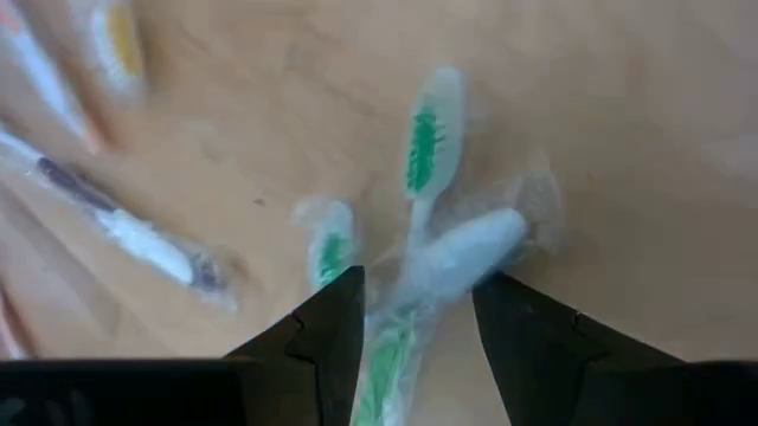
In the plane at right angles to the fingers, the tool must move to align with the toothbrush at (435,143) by 0.1 in to the right and 1.5 in up.
